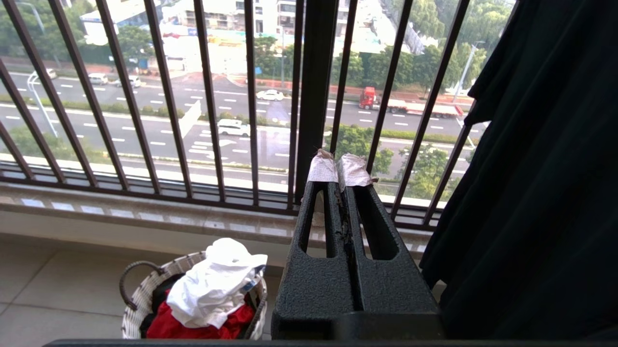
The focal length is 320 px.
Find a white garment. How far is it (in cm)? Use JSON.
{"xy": [209, 290], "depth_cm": 78.7}
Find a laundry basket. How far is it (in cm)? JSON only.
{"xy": [138, 310], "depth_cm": 88.9}
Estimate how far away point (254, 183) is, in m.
1.116
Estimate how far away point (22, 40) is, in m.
0.897
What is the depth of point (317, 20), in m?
0.793
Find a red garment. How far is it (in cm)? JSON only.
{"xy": [166, 328], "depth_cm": 82.6}
